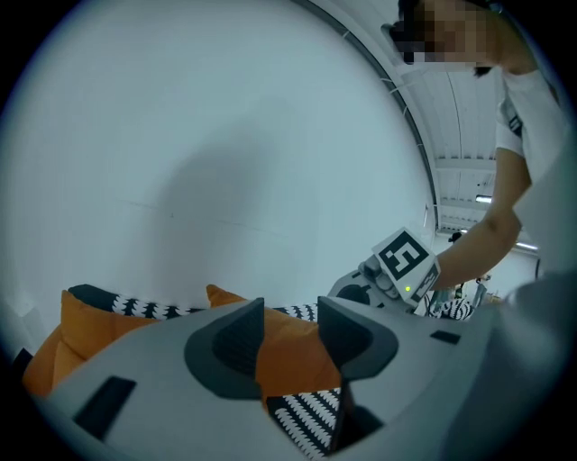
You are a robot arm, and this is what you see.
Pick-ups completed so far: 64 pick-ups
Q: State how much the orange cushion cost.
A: Can't tell from the photo.
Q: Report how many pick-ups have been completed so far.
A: 64 pick-ups have been completed so far.
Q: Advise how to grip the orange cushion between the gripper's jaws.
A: Squeeze gently; it's soft.
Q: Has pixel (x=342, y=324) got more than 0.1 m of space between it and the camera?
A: No
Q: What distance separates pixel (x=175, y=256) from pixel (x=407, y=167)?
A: About 1.956 m
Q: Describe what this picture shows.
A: A fisheye view shows dark gripper jaws over orange and black-and-white patterned fabric items by a pale wall, with a person in a white shirt at the right beside a black-and-white square marker.
